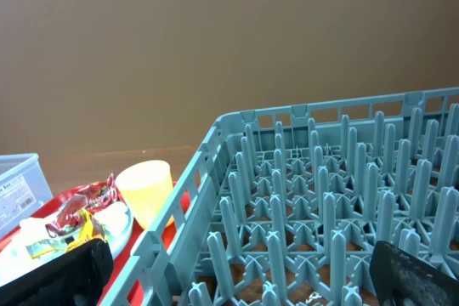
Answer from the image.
### How far in front of the end effector tip, along its axis, is the plate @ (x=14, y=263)?
7.7 in

### What is the two-direction offset between the gripper axis and the plate?
left by 11.9 in; down by 8.5 in

